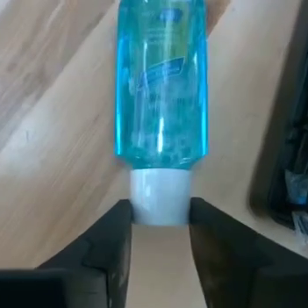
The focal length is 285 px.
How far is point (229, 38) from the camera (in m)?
0.122
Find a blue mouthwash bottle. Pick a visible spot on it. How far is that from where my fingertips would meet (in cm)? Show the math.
Where the fingertips would meet: at (162, 210), depth ≈ 11.0 cm
Blue mouthwash bottle: at (160, 83), depth ≈ 9.4 cm
Ahead = object depth − fingertip depth = 9.4 − 11.0 = -1.6 cm
Right of the fingertips ≈ -0.2 cm
Down from the fingertips ≈ -4.5 cm
Total distance = √(ahead² + right² + down²) = √((-1.6)² + (-0.2)² + (-4.5)²) = 4.8 cm
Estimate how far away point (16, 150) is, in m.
0.105
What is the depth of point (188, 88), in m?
0.095
